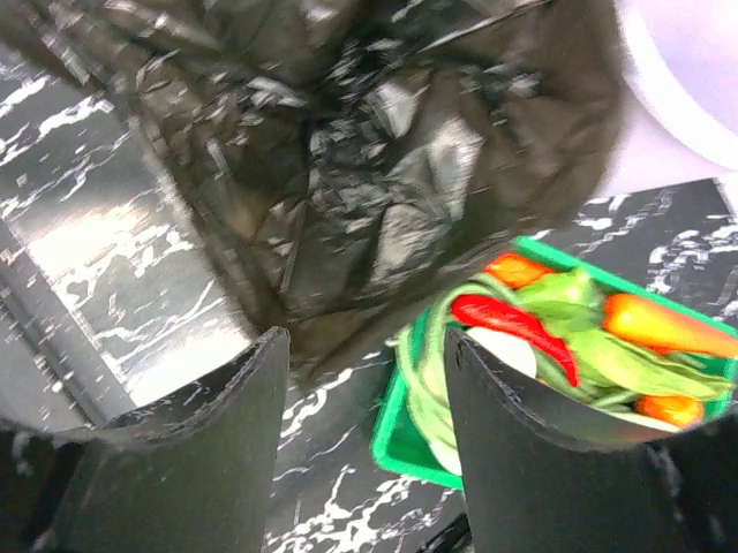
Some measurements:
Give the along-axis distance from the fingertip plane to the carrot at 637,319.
17.4 cm forward.

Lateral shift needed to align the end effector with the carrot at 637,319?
Roughly 26.3 cm right for the carrot at 637,319.

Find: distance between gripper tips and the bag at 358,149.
Roughly 15.5 cm.

